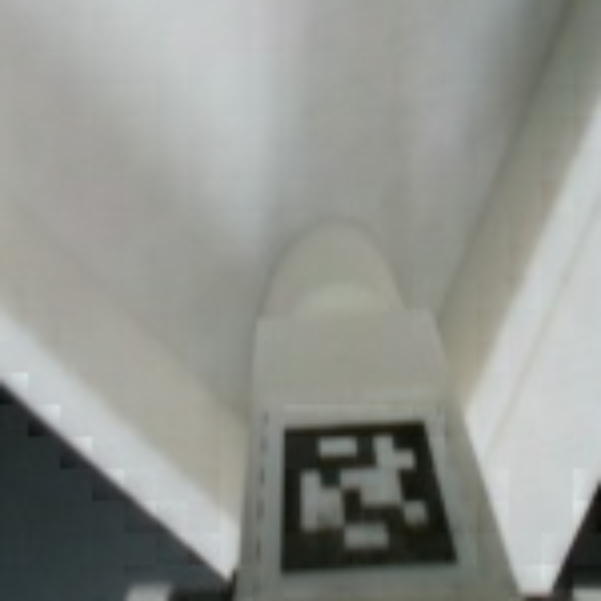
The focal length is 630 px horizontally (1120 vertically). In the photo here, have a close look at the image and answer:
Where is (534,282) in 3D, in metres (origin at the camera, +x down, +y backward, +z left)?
(-0.002, -0.113, -0.042)

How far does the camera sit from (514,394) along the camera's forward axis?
0.382 feet

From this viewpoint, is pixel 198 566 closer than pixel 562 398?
No

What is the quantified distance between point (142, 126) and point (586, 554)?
0.392 ft

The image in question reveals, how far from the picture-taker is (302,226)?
0.449ft

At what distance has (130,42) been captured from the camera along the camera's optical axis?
129mm

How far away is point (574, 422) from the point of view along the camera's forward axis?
118 mm

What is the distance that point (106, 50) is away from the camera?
0.13 meters

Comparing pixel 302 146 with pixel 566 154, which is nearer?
pixel 566 154

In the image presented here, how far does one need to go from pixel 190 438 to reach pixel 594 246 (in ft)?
0.26

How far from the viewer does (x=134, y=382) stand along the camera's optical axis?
0.13m

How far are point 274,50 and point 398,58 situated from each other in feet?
0.09

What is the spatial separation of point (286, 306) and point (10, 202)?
5.8cm

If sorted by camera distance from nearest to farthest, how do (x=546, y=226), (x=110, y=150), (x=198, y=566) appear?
(x=546, y=226) → (x=110, y=150) → (x=198, y=566)

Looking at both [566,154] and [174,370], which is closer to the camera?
[566,154]

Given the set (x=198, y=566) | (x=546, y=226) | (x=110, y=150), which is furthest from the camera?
(x=198, y=566)

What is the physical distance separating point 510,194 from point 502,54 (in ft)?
0.06

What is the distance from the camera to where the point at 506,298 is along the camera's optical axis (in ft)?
0.38

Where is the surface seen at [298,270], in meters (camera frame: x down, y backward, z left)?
(-0.004, -0.134, 0.000)

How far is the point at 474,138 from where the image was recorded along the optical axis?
135 mm

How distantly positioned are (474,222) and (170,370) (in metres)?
0.07

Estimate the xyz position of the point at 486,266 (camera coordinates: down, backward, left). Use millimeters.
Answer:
(-4, -127, -38)

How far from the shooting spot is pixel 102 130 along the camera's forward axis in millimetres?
132
